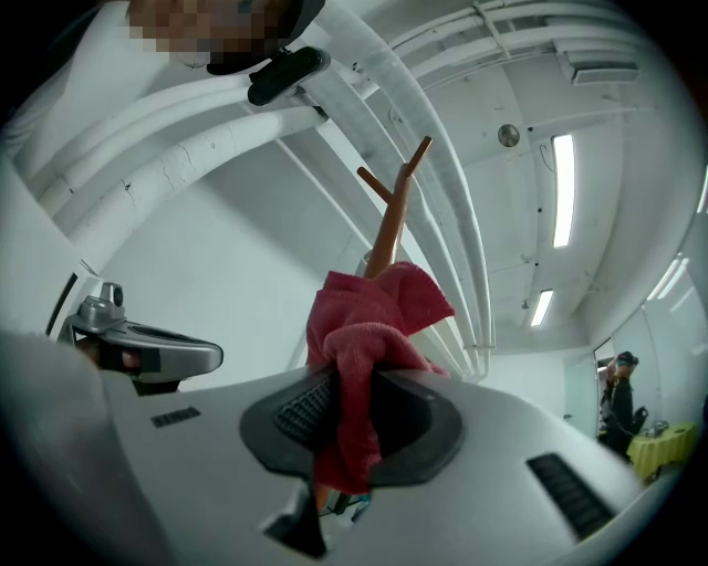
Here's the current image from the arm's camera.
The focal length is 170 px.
Would you say the pole at (387, 231) lies more than 0.39 m from where the camera is? Write 1 for yes and 0 for no.
0
Please report the distance between the lens and the spot at pixel (353, 367).
0.089 m
how far behind the cloth at (371, 320), depth-wise, is the spot at pixel (274, 147)?
0.463 m
Determine whether the spot at pixel (353, 339) is positioned at a distance of less than 0.2 m from the camera. Write 1 for yes and 0 for no.
1
Report the point-to-point distance between the spot at pixel (353, 339) and the spot at pixel (491, 290).
3.573 m
